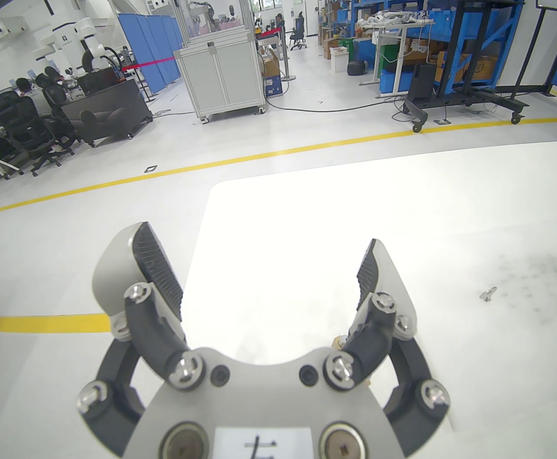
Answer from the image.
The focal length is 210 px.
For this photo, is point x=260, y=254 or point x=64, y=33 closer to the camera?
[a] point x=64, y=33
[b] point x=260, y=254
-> b
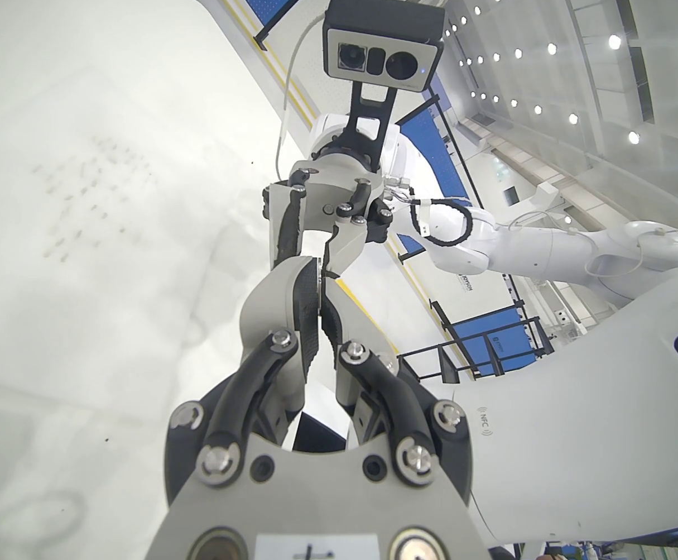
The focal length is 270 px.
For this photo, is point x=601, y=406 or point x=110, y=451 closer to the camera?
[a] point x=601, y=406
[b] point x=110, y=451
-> b
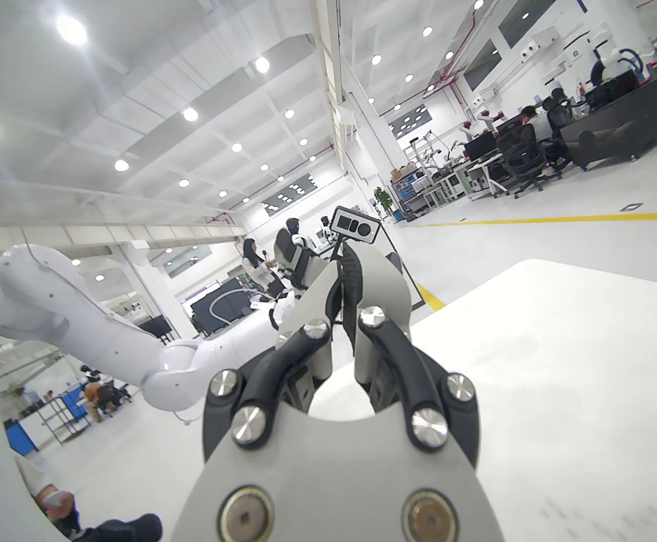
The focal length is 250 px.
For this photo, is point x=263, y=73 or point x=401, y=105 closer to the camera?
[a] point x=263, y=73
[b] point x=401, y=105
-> a
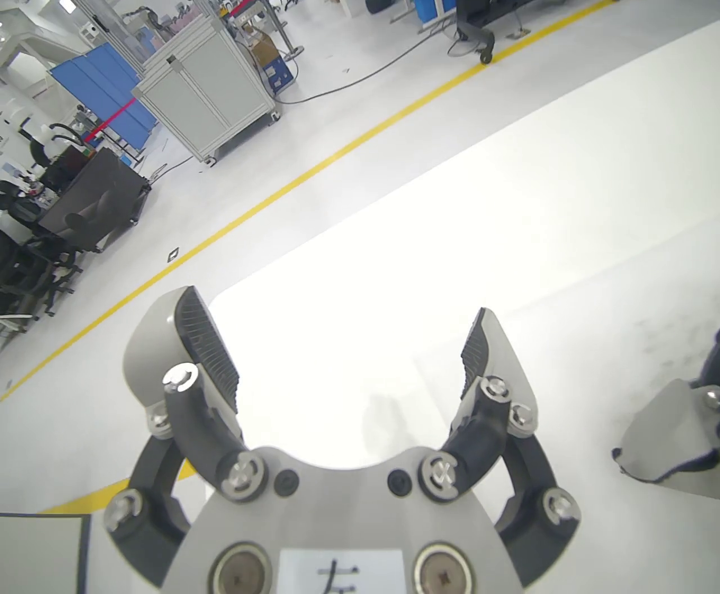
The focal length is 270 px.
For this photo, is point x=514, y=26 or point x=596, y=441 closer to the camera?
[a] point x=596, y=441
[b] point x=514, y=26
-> a
